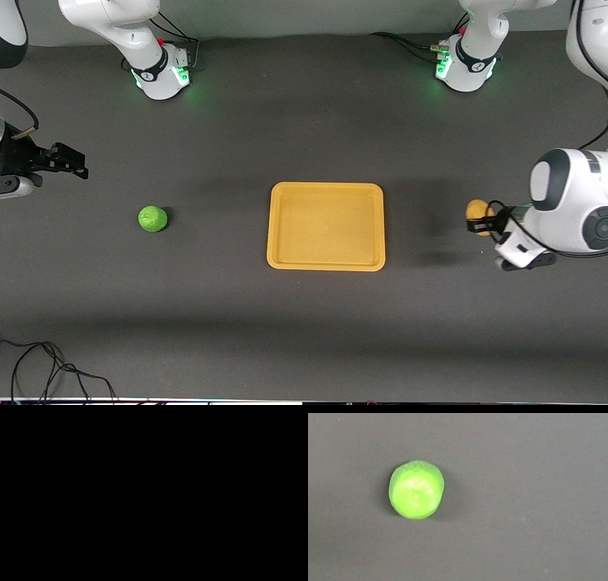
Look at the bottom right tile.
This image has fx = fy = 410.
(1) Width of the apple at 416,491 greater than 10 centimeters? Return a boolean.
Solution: False
